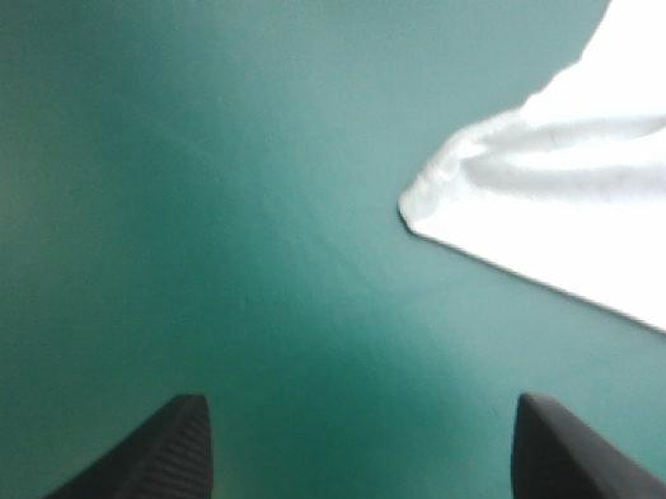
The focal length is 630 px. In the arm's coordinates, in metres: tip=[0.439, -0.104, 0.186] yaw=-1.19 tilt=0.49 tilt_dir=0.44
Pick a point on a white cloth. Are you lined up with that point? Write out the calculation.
White cloth: pixel (618, 189)
Spot straight below the gripper: (377, 396)
Error right in the picture ≈ 0.092 m
Error up in the picture ≈ 0.074 m
Picture right, in the arm's axes = (cos(yaw), sin(yaw)) = (cos(-1.19), sin(-1.19)) = (0.372, -0.928)
Picture up, in the arm's axes = (-sin(yaw), cos(yaw)) = (0.928, 0.372)
Move = error right · picture right + error up · picture up = 0.092 · (0.372, -0.928) + 0.074 · (0.928, 0.372) = (0.103, -0.058) m
New position = tip + move = (0.439, -0.104) + (0.103, -0.058) = (0.542, -0.162) m
Length of the move = √(0.103² + (-0.058)²) = 0.118 m
Lined up (within 0.02 m)? 0.118 ≥ 0.02, so no
